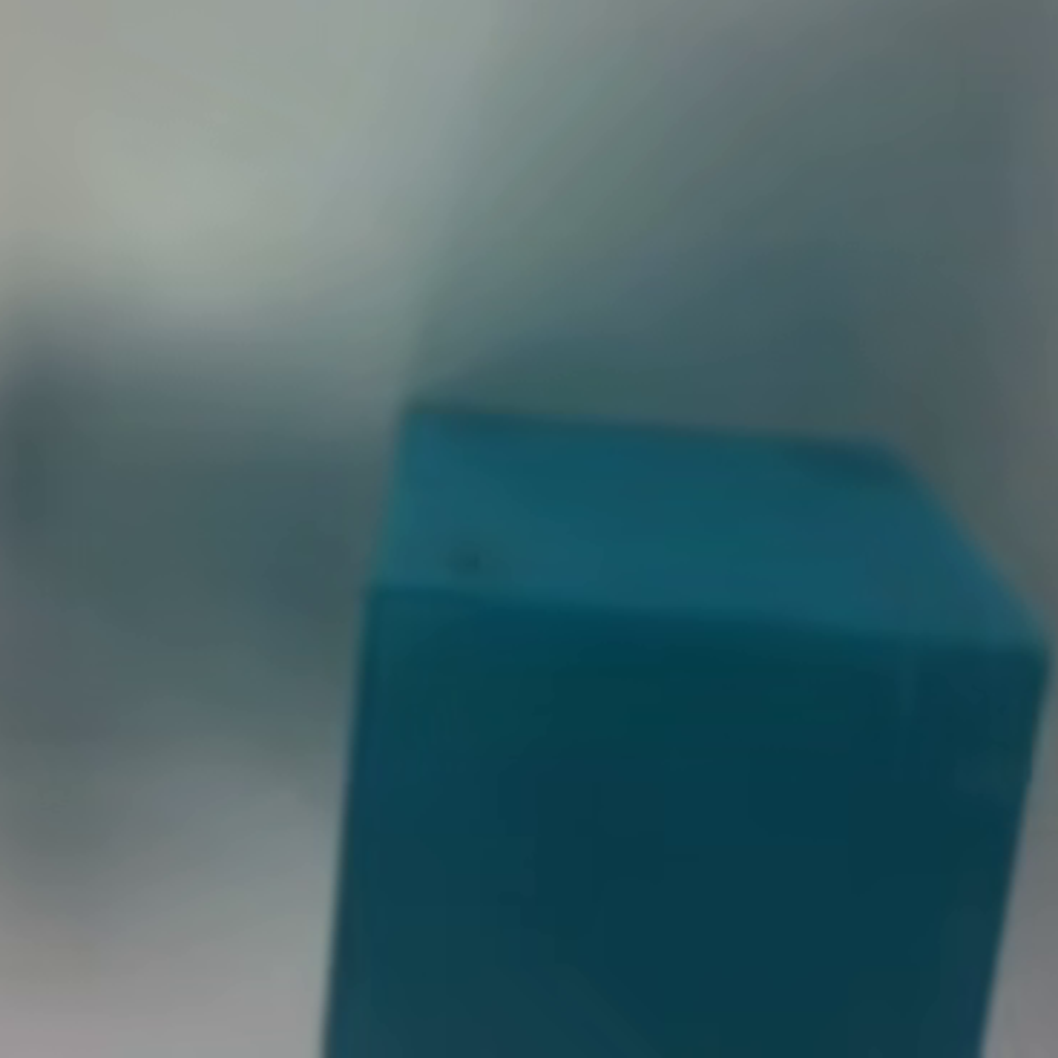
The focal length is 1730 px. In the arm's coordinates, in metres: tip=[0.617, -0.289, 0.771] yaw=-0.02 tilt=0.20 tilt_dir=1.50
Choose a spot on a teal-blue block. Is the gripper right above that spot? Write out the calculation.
Teal-blue block: pixel (679, 740)
Spot straight below the gripper: (541, 823)
Error right in the picture ≈ 0.008 m
Error up in the picture ≈ 0.013 m
Picture right, in the arm's axes = (cos(yaw), sin(yaw)) = (cos(-0.02), sin(-0.02)) = (1.000, -0.020)
Picture up, in the arm's axes = (-sin(yaw), cos(yaw)) = (0.020, 1.000)
Move = error right · picture right + error up · picture up = 0.008 · (1.000, -0.020) + 0.013 · (0.020, 1.000) = (0.008, 0.013) m
Target = tip + move = (0.617, -0.289) + (0.008, 0.013) = (0.625, -0.276) m
Length of the move = √(0.008² + 0.013²) = 0.015 m
Lined up (within 0.02 m)? 0.015 < 0.02, so yes
